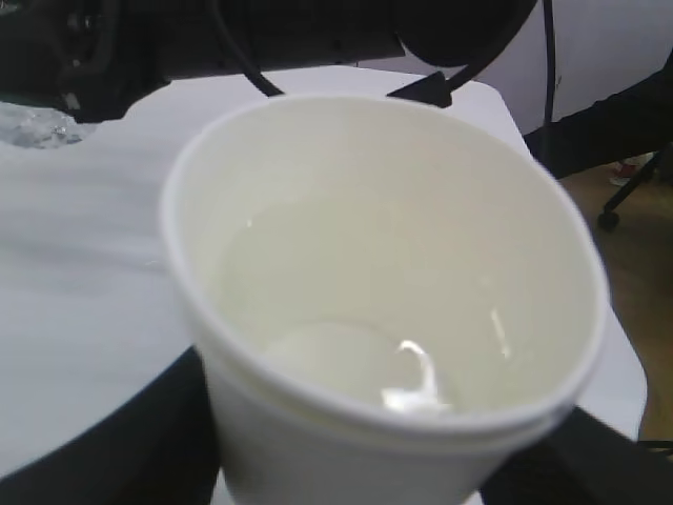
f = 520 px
The surface at (660, 360) and the surface at (643, 345) sit about 5.3 cm from each other.
In camera coordinates, the surface at (74, 278) has a depth of 27.4 cm.
Measured from the camera, the surface at (119, 209) is 32.8 cm away.
The camera's distance to the surface at (660, 360) comes out to 127.5 cm.
Going straight from the surface at (74, 278) to the surface at (8, 238) covers 5.5 cm.
Relative to the camera, the surface at (184, 112) sits at a depth of 45.5 cm.
